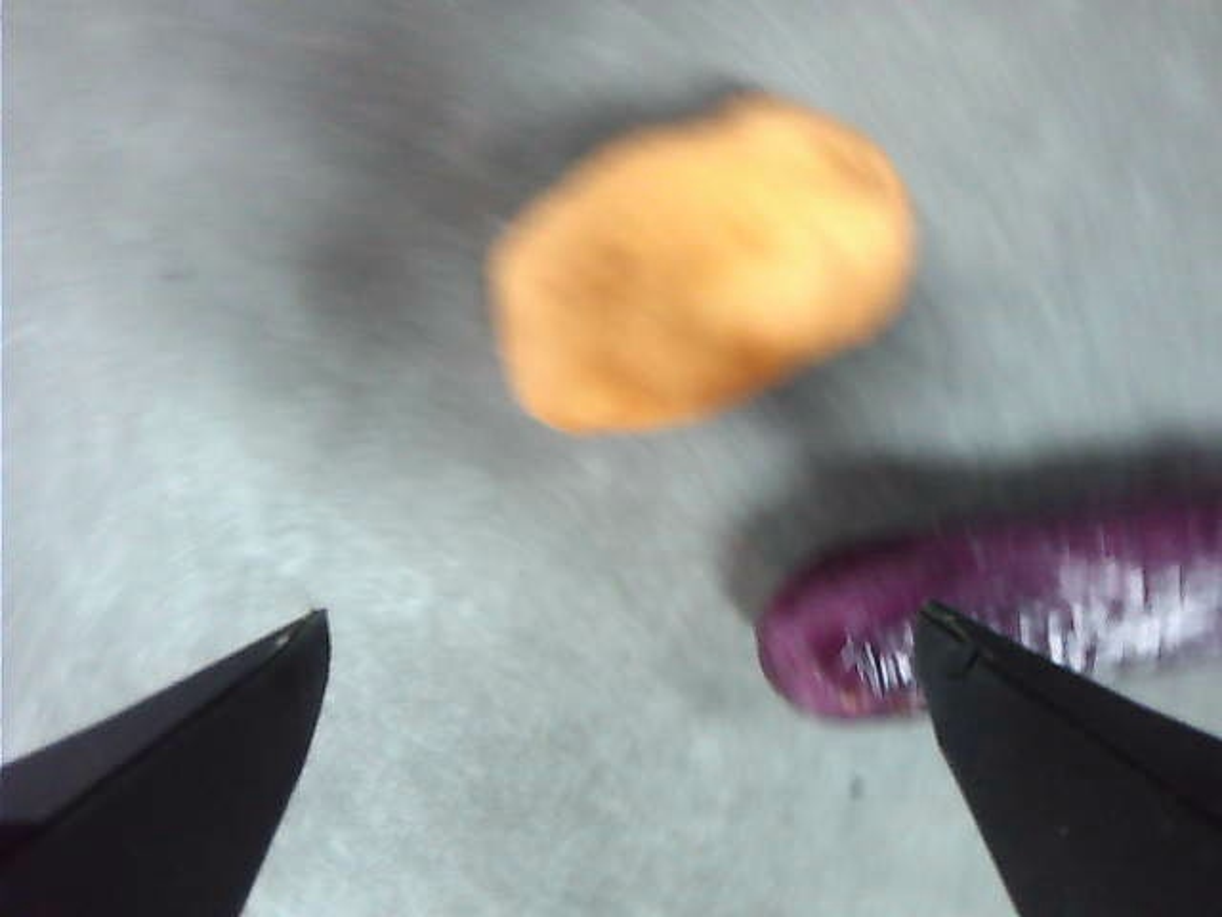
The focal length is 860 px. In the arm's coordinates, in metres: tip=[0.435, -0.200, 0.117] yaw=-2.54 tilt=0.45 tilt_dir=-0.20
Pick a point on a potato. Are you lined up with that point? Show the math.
Potato: at (701, 262)
Spot straight below the gripper: (746, 546)
Offset right in the image ≈ 0.001 m
Offset up in the image ≈ 0.065 m
Image right, in the arm's axes = (cos(yaw), sin(yaw)) = (cos(-2.54), sin(-2.54)) = (-0.824, -0.566)
Image up, in the arm's axes = (-sin(yaw), cos(yaw)) = (0.566, -0.824)
Move = offset right · image right + offset up · image up = 0.001 · (-0.824, -0.566) + 0.065 · (0.566, -0.824) = (0.036, -0.054) m
Target = tip + move = (0.435, -0.200) + (0.036, -0.054) = (0.471, -0.254) m
Distance to move = √(0.036² + (-0.054)²) = 0.065 m
Lined up (within 0.02 m)? 0.065 ≥ 0.02, so no
